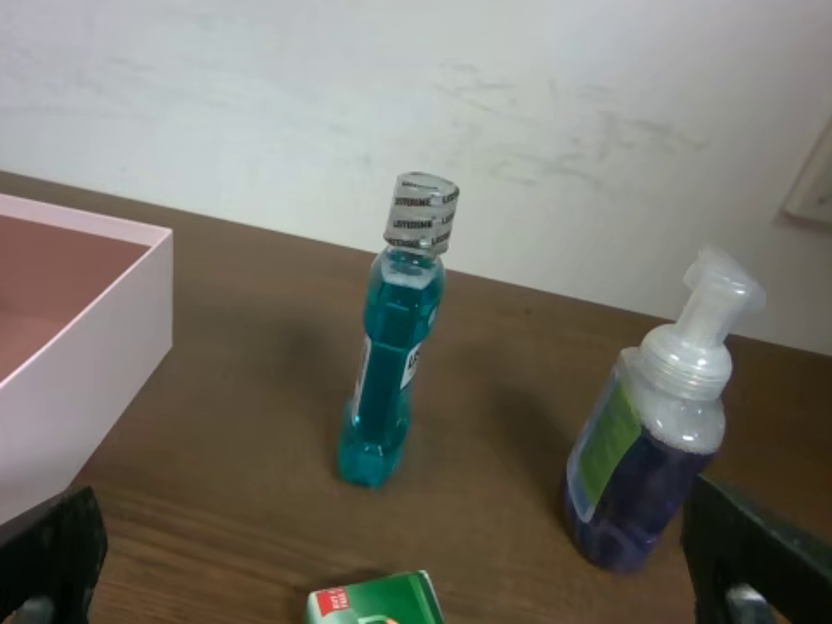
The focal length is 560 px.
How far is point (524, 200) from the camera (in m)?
0.583
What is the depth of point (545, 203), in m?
0.581
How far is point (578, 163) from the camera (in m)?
0.559
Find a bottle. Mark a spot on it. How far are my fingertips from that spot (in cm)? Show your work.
Where the fingertips would meet: pixel (371, 516), depth ≈ 9.5 cm
Bottle: pixel (649, 441), depth ≈ 27.0 cm
Forward = object depth − fingertip depth = 27.0 − 9.5 = 17.5 cm
Right of the fingertips ≈ 13.3 cm
Down from the fingertips ≈ 2.8 cm
Distance = √(forward² + right² + down²) = √(17.5² + 13.3² + 2.8²) = 22.2 cm
